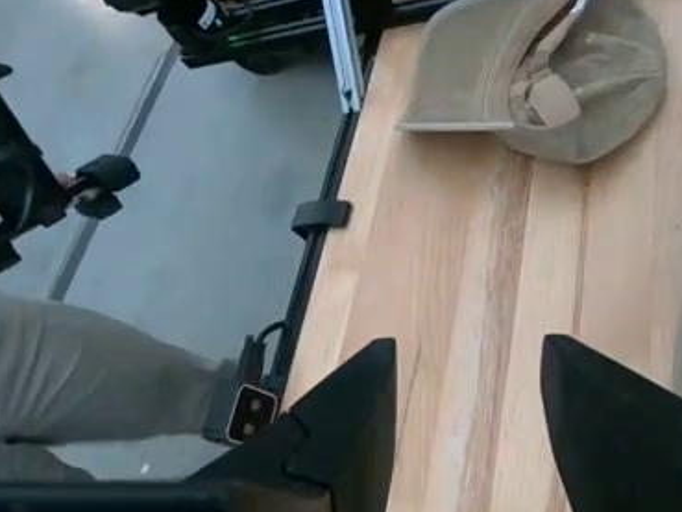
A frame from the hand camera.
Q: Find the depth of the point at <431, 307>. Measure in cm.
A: 46.7
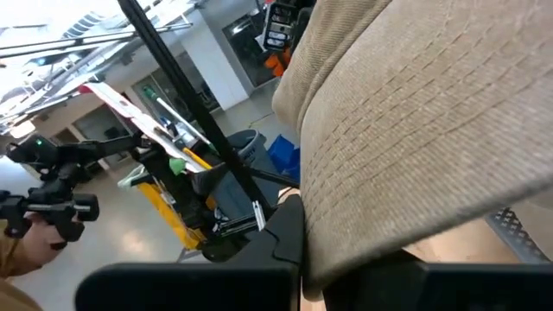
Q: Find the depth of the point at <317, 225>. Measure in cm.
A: 7.9
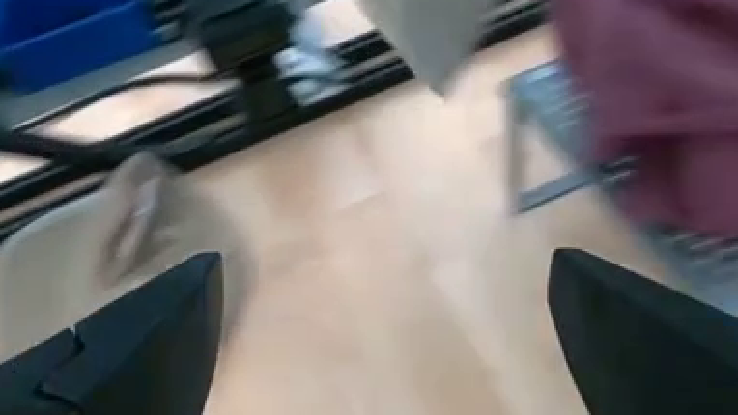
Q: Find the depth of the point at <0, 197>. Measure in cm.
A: 59.6
